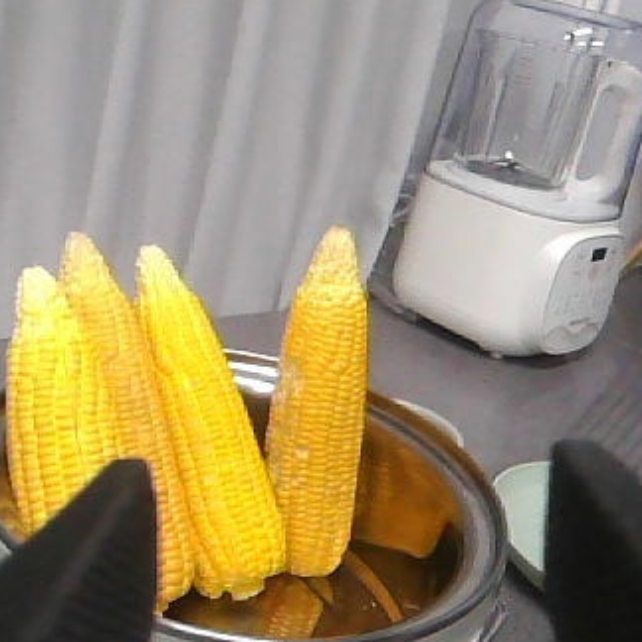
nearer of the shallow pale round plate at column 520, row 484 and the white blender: The shallow pale round plate.
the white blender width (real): 21.0 centimetres.
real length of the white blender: 35.5 centimetres.
